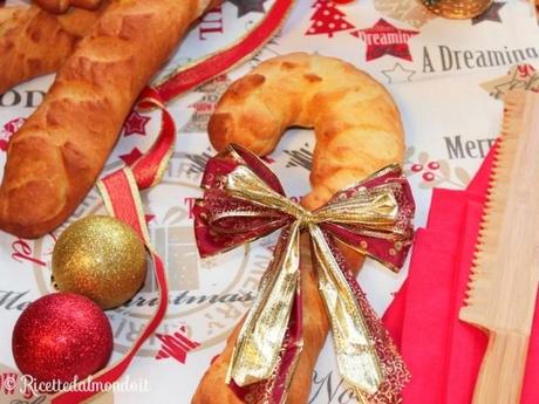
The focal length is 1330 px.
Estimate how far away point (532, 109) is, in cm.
91.6
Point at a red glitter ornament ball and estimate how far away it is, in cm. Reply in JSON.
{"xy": [61, 339], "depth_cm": 77.7}
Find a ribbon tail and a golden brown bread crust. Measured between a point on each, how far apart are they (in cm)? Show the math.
Ribbon tail: at (346, 321), depth ≈ 79.8 cm
Golden brown bread crust: at (335, 166), depth ≈ 87.3 cm
Difference across the image ≈ 9.5 cm
Depth difference = 87.3 - 79.8 = 7.5 cm
Total distance = sqrt(difference across the image^2 + depth difference^2) = sqrt(9.5^2 + 7.5^2) = 12.1 cm
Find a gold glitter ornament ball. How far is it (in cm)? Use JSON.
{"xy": [100, 260], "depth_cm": 81.4}
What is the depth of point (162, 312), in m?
0.839
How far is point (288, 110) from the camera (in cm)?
91.4
